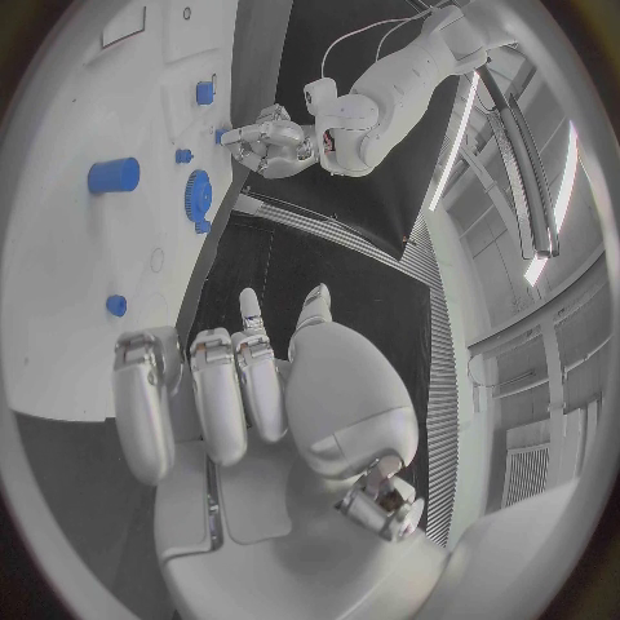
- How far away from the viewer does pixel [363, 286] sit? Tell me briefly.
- Relative to the camera, pixel [363, 286] sits at a depth of 0.862 metres.
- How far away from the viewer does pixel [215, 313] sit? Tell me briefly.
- Relative to the camera, pixel [215, 313] sits at a depth of 0.691 metres.
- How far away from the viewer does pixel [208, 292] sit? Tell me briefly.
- Relative to the camera, pixel [208, 292] sits at a depth of 0.701 metres.
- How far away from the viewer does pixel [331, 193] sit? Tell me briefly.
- Relative to the camera, pixel [331, 193] sits at a depth of 0.826 metres.
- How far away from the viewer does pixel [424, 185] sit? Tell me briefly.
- Relative to the camera, pixel [424, 185] sits at a depth of 0.667 metres.
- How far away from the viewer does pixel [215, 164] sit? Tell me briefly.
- Relative to the camera, pixel [215, 164] sits at a depth of 0.245 metres.
